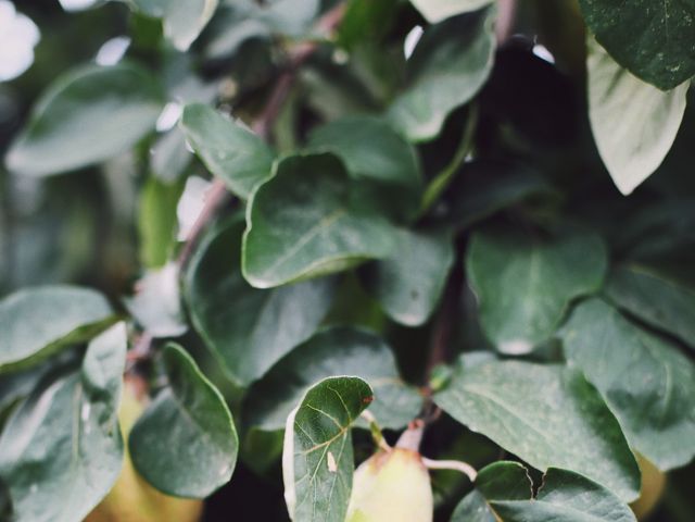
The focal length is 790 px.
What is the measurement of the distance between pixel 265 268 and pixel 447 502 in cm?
17

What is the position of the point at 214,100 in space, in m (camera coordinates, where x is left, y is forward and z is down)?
(0.10, 0.60, -0.12)

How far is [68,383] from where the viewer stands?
44 centimetres

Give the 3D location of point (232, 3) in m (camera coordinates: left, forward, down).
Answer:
(0.08, 0.57, -0.19)

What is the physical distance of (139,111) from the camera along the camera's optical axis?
60 cm

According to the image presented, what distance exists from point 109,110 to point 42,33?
1.13 ft

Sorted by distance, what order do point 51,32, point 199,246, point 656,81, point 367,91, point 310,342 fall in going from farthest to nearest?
point 51,32
point 367,91
point 199,246
point 310,342
point 656,81

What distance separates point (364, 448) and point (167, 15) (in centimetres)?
27

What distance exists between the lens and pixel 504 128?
0.62 m

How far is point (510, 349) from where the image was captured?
16.9 inches

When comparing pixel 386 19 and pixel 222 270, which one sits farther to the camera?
pixel 386 19

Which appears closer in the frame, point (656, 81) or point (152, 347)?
point (656, 81)

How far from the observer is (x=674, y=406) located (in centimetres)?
41

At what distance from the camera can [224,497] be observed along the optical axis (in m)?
0.51

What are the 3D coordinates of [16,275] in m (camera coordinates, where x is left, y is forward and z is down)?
(0.35, 0.84, 0.02)

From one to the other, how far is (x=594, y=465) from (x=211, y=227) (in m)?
0.28

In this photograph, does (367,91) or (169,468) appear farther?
(367,91)

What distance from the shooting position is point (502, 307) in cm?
46

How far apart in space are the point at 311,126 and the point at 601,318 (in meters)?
0.33

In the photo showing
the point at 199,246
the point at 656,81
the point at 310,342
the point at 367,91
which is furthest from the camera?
the point at 367,91

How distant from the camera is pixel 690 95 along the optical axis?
2.05 ft

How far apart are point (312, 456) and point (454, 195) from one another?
264mm

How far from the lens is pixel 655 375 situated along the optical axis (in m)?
0.41
